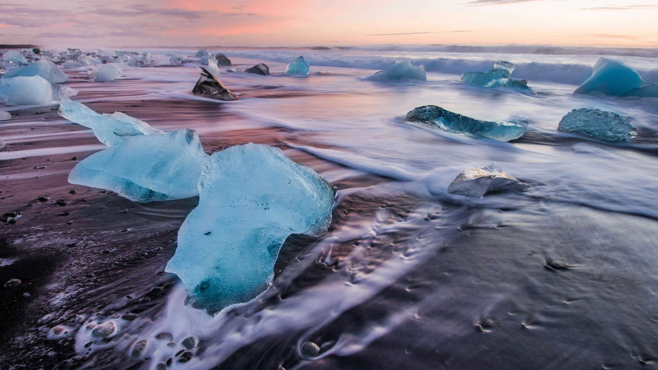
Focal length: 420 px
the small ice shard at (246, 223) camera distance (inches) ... 46.5
